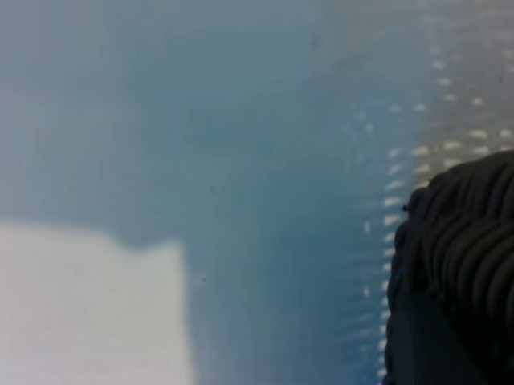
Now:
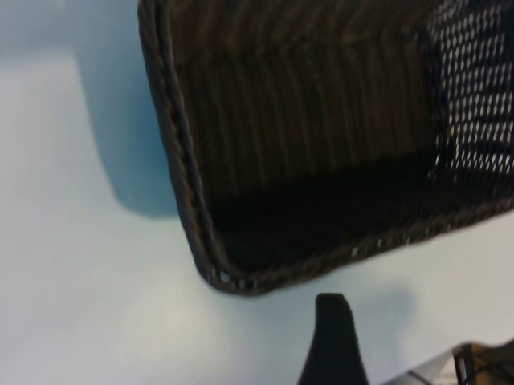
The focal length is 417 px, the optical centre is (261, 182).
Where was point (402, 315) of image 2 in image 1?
out of view
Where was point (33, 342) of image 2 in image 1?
out of view
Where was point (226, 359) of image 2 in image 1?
out of view
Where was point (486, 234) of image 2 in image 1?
out of view
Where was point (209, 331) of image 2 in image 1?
out of view
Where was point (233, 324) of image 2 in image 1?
out of view
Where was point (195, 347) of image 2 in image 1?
out of view
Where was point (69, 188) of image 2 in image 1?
out of view
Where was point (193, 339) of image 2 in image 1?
out of view
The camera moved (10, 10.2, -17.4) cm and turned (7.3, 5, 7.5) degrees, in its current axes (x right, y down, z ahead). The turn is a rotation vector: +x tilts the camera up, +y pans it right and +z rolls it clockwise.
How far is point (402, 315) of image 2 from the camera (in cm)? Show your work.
Same point in image 1: out of view, so can't triangulate
Depth by eye ≈ 41.2 cm
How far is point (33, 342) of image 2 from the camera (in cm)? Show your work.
Same point in image 1: out of view, so can't triangulate
Depth by eye ≈ 28.6 cm
